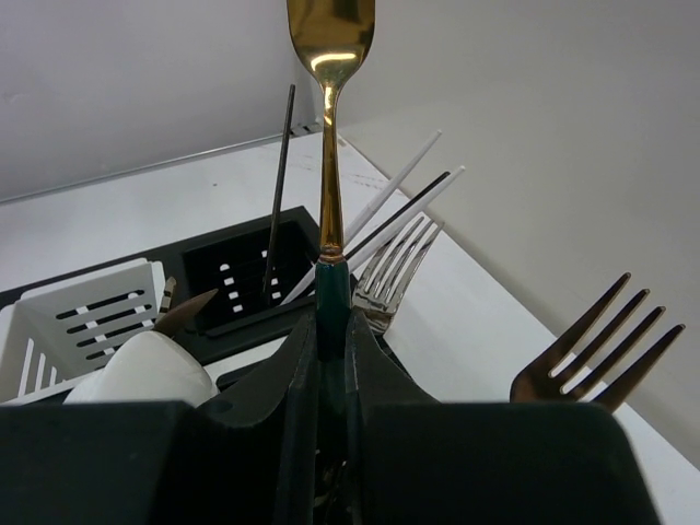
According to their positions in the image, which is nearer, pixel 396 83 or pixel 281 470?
pixel 281 470

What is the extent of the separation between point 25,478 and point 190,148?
0.86m

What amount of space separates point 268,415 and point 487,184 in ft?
1.21

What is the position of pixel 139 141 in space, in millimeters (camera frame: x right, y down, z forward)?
(-376, -219, 758)

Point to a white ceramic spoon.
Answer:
(142,371)

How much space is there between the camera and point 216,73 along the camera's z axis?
2.467 ft

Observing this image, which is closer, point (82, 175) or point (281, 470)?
point (281, 470)

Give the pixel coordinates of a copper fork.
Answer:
(596,348)

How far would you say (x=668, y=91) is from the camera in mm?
227

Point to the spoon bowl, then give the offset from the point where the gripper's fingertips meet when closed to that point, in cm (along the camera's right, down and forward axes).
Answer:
[330,31], offset (-0.1, -8.4, -3.1)

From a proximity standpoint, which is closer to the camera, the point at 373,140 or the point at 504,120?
the point at 504,120

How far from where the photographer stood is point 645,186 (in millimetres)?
255

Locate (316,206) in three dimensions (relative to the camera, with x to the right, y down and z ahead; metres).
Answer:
(-0.044, -0.074, 0.539)

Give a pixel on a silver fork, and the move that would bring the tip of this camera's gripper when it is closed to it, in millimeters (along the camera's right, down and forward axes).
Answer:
(394,266), offset (24, -19, 48)

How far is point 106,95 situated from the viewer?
2.281 feet

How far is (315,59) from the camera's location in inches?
4.72

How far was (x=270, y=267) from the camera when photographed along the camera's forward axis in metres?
0.28

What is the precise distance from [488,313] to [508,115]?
16.8 centimetres

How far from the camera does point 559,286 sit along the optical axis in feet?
1.14

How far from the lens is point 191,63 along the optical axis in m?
0.72
